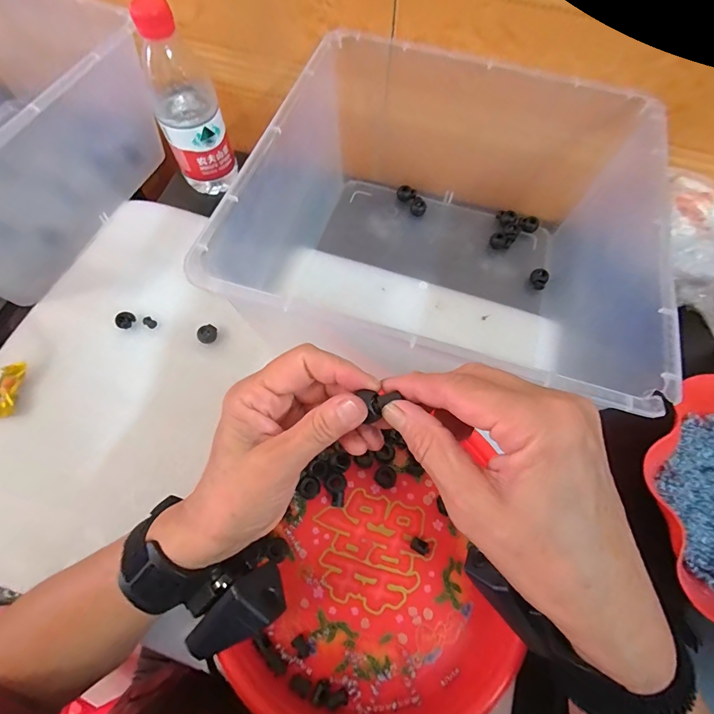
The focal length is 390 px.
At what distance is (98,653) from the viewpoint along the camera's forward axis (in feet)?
0.797

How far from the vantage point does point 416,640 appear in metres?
0.287

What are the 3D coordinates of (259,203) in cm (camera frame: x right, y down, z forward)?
(-7.4, -11.7, 29.8)

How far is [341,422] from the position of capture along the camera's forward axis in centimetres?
20.1

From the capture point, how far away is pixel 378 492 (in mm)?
327

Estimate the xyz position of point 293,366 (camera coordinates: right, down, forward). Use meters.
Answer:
(-0.034, 0.005, 0.210)

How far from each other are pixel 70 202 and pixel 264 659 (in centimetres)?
52.3

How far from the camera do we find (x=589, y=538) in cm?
14.4

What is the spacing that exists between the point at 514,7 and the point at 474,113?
0.308 ft

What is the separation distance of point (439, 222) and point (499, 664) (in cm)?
41.1

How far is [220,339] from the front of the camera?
38.4 cm

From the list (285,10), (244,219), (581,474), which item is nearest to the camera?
(581,474)

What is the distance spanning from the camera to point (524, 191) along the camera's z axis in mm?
447

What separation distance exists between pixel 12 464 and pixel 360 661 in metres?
0.329

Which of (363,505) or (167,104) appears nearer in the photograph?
(363,505)

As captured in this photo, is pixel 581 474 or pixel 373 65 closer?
pixel 581 474

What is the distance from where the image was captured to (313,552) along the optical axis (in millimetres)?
308

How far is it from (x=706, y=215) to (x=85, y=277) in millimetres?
606

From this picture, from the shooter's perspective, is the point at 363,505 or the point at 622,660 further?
the point at 363,505

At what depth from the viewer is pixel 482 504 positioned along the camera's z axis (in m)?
0.158

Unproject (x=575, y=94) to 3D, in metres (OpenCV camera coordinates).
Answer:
(0.198, -0.238, 0.356)

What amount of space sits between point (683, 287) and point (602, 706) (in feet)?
1.273

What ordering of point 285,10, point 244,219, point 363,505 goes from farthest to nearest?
point 285,10
point 363,505
point 244,219
